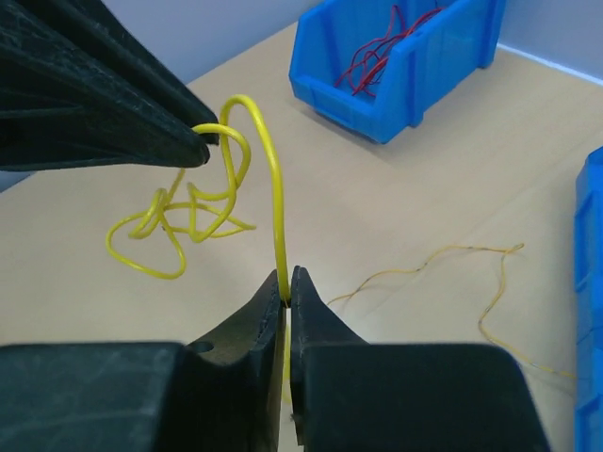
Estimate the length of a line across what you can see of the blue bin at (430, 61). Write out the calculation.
Actual span ≈ 22.7 cm
Edges: (289, 71), (471, 71)
Span in pixels = 471 - 289 = 182 px
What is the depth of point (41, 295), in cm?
42.0
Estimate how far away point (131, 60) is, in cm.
12.2
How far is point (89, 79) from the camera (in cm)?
10.7
